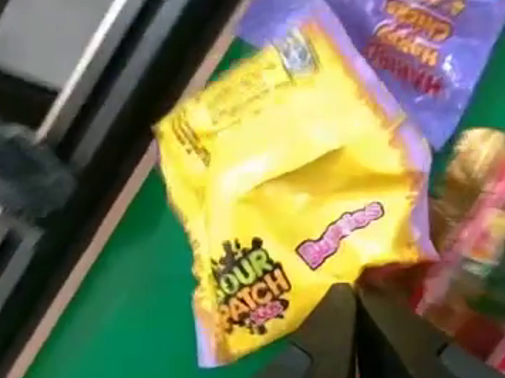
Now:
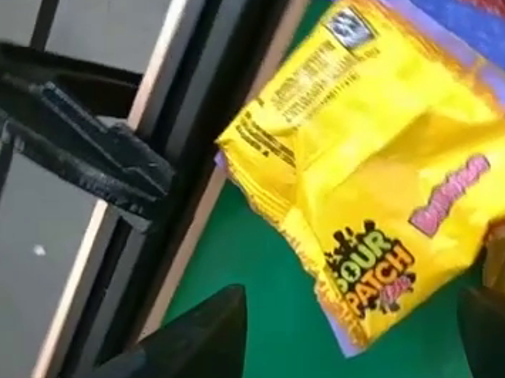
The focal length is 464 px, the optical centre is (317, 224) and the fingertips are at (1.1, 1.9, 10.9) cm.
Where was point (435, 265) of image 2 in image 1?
[309, 298]
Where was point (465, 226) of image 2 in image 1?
[346, 267]
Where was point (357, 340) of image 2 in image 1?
[218, 353]
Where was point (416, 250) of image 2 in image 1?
[294, 279]
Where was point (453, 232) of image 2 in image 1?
[334, 270]
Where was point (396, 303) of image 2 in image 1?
[264, 326]
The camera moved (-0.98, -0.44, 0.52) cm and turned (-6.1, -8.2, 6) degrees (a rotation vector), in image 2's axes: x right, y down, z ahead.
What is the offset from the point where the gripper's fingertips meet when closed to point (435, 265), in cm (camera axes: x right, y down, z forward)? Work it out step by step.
Same point in image 1: (309, 298)
Lens distortion: small
With the camera's turn undone = (309, 298) rotated by (6.1, 8.2, -6) degrees = (381, 245)
Shift in x = 381 - 435 = -54 px
Pixels from centre = 381 - 317 = 64 px
Depth = (focal length × move right - pixels from centre × move ahead) / shift = (464 × (-0.98) - 64 × 0.52) / (-54) = (-454.72 - 33.28) / (-54) = -488 / (-54) = 9.0 cm
Right of the camera = (x - centre x) × depth / focal length = (435 - 317) × 9.0 / 464 = 2.3 cm
Down from the camera = (y - centre y) × depth / focal length = (265 - 224) × 9.0 / 464 = 0.8 cm
From the fingertips = (right, down, depth) - fingertips = (2.3, 0.8, 9.0) - (1.1, 1.9, 10.9) = (1.2, -1.1, -1.9) cm
Between the fingers? maybe
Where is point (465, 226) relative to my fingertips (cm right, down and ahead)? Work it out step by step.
Same point in image 1: (346, 267)
Lens distortion: small
With the camera's turn undone = (346, 267) rotated by (6.1, 8.2, -6) degrees = (415, 211)
Shift in x = 415 - 465 = -50 px
Pixels from centre = 415 - 317 = 98 px
Depth = (focal length × move right - pixels from centre × move ahead) / shift = (464 × (-0.98) - 98 × 0.52) / (-50) = (-454.72 - 50.96) / (-50) = -505.68 / (-50) = 10.1 cm
Right of the camera = (x - centre x) × depth / focal length = (465 - 317) × 10.1 / 464 = 3.2 cm
Down from the camera = (y - centre y) × depth / focal length = (226 - 224) × 10.1 / 464 = 0.0 cm
From the fingertips = (right, down, depth) - fingertips = (3.2, 0.0, 10.1) - (1.1, 1.9, 10.9) = (2.1, -1.9, -0.8) cm
Between the fingers? no
